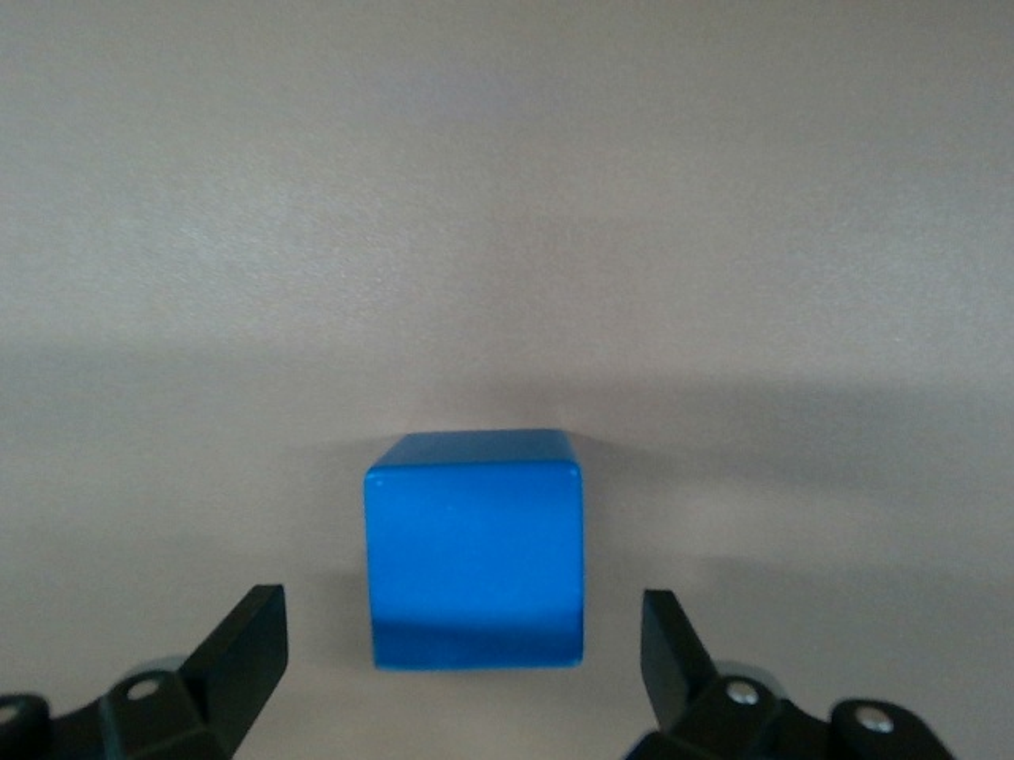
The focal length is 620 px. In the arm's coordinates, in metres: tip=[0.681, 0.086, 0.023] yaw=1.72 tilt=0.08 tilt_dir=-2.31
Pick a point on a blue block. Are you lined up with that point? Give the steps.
Blue block: pixel (472, 513)
Spot straight below the gripper: (470, 605)
Gap right in the image ≈ 0.004 m
Gap up in the image ≈ 0.031 m
Image right, in the arm's axes = (cos(yaw), sin(yaw)) = (cos(1.72), sin(1.72)) = (-0.149, 0.989)
Image up, in the arm's axes = (-sin(yaw), cos(yaw)) = (-0.989, -0.149)
Move = gap right · image right + gap up · image up = 0.004 · (-0.149, 0.989) + 0.031 · (-0.989, -0.149) = (-0.031, -0.001) m
New position = tip + move = (0.681, 0.086) + (-0.031, -0.001) = (0.650, 0.085) m
Distance to move = √((-0.031)² + (-0.001)²) = 0.031 m
Lined up (within 0.02 m)? 0.031 ≥ 0.02, so no
